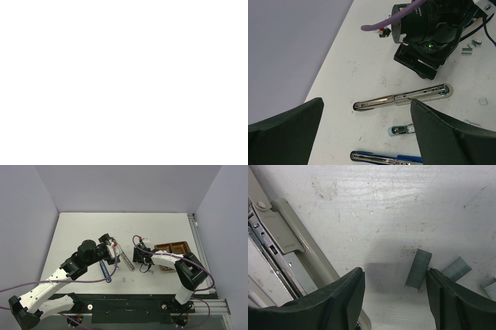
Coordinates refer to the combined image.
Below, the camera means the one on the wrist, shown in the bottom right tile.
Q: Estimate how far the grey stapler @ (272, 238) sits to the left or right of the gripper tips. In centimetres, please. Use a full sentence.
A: With respect to the gripper tips, the lateral displacement of the grey stapler @ (272, 238) is 9 cm left.
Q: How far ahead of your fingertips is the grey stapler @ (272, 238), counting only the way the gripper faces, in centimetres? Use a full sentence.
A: Counting only the direction the gripper points, the grey stapler @ (272, 238) is ahead of the jaw tips by 1 cm.
